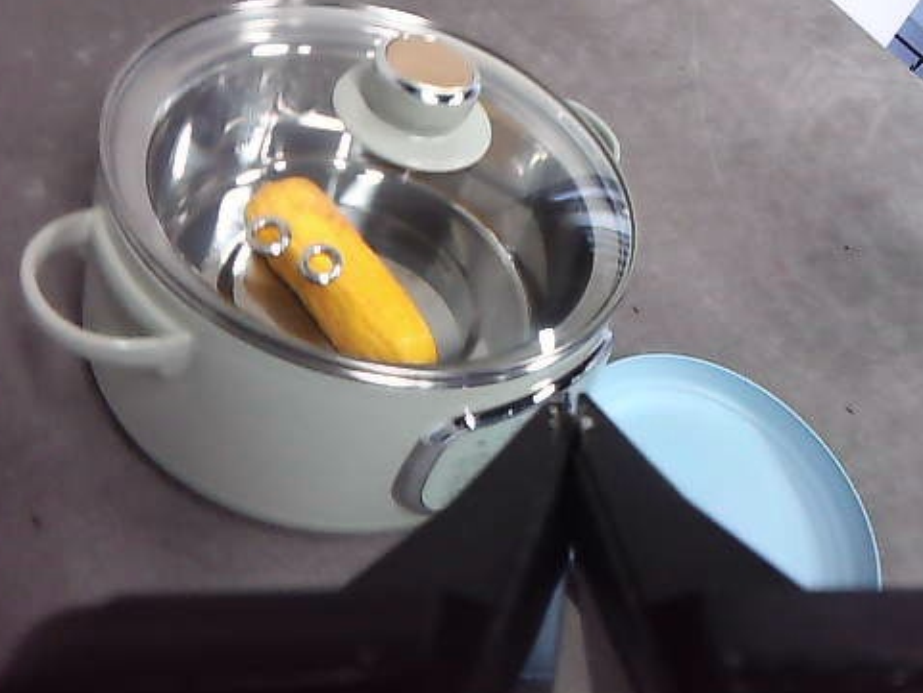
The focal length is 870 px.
### A scanner reads this picture one horizontal line at a time, beginning with the top line. Which of the yellow corn or the lid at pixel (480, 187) does it reach first?
the lid

### If the photo is rotated 90 degrees clockwise, which ends up farther left: the yellow corn or the lid?
the yellow corn

### Gripper's trailing side when heading for the lid, camera view: left or right?
right

